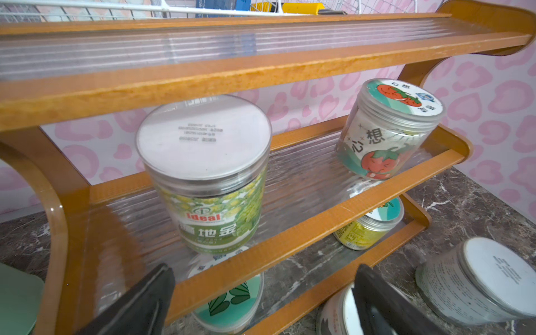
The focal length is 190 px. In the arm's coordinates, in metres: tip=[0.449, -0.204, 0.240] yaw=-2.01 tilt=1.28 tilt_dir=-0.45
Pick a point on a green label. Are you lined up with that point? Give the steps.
Green label: pixel (220, 222)
Going straight down, the gripper lands at: (257, 306)
Gap right in the image ≈ -0.027 m
Gap up in the image ≈ 0.032 m
Image right, in the arm's axes = (cos(yaw), sin(yaw)) = (cos(-2.01), sin(-2.01)) = (-0.425, -0.905)
Image up, in the arm's axes = (-sin(yaw), cos(yaw)) = (0.905, -0.425)
Move = gap right * image right + gap up * image up = -0.027 * (-0.425, -0.905) + 0.032 * (0.905, -0.425) = (0.040, 0.011) m
New position = tip + move = (0.449, -0.204) + (0.040, 0.011) = (0.489, -0.193) m
Distance to move = sqrt(0.040^2 + 0.011^2) = 0.041 m
Lined up (within 0.02 m)? 0.041 >= 0.02, so no
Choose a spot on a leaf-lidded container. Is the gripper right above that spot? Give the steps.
Leaf-lidded container: pixel (231, 301)
Going straight down, the gripper lands at: (257, 306)
Gap right in the image ≈ -0.024 m
Gap up in the image ≈ 0.015 m
Image right, in the arm's axes = (cos(yaw), sin(yaw)) = (cos(-2.01), sin(-2.01)) = (-0.425, -0.905)
Image up, in the arm's axes = (-sin(yaw), cos(yaw)) = (0.905, -0.425)
Move = gap right * image right + gap up * image up = -0.024 * (-0.425, -0.905) + 0.015 * (0.905, -0.425) = (0.024, 0.015) m
New position = tip + move = (0.449, -0.204) + (0.024, 0.015) = (0.473, -0.189) m
Distance to move = sqrt(0.024^2 + 0.015^2) = 0.028 m
Lined up (within 0.02 m)? 0.028 >= 0.02, so no
